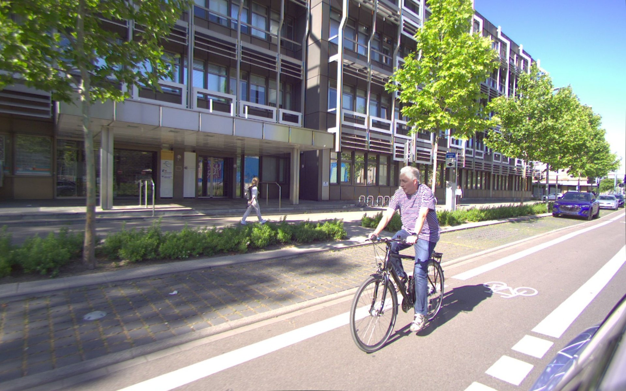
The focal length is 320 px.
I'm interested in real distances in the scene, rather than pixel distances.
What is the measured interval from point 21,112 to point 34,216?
5.02m

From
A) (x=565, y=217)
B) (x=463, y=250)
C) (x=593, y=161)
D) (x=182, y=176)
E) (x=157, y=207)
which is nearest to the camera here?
(x=463, y=250)

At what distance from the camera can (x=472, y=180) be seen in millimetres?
36835

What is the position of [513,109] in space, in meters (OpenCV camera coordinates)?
(12.20, -4.70, 19.27)

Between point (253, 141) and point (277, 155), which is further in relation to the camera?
point (277, 155)

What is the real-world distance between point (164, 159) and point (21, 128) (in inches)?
211

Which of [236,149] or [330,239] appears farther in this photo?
[236,149]

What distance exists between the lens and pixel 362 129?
2077 centimetres

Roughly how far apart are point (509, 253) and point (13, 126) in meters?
17.1

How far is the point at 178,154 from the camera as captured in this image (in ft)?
54.0

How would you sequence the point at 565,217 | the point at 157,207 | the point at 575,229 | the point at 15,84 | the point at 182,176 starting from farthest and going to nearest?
the point at 565,217 > the point at 182,176 > the point at 575,229 > the point at 157,207 > the point at 15,84

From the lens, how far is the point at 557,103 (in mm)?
19865

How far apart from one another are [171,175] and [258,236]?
35.6ft

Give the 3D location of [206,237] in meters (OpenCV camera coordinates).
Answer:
(-2.19, 0.94, 6.92)

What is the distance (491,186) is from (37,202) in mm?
42778

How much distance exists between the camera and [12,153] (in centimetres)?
1265

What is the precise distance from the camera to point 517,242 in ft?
32.2

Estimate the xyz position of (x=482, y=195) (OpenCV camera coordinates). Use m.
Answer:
(20.33, 0.46, 38.00)

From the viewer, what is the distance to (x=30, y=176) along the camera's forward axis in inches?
510

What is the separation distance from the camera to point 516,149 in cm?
2218

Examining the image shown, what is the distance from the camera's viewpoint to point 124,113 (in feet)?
31.2

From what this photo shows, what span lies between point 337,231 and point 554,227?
35.6ft

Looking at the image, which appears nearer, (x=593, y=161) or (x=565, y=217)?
(x=565, y=217)
